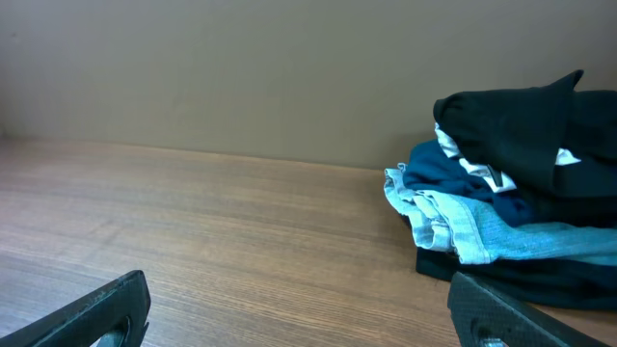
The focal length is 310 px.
Q1. i need the depth for the plain wall at (242, 67)
[cm]
A1. 59.9

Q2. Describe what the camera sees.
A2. A wooden surface runs up to a plain, pale wall, and most of it is bare. On the right is a pile of fabric in black, dark blue and light blue. Two dark gripper fingers show at the bottom corners.

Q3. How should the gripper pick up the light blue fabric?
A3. Pinch a loose edge of it and pull slowly, so the cloth lying on top isn't dragged along.

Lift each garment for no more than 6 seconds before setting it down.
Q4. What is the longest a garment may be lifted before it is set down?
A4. Each garment may be lifted for at most 6 seconds.

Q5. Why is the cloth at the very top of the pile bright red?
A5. It isn't red; it's black.

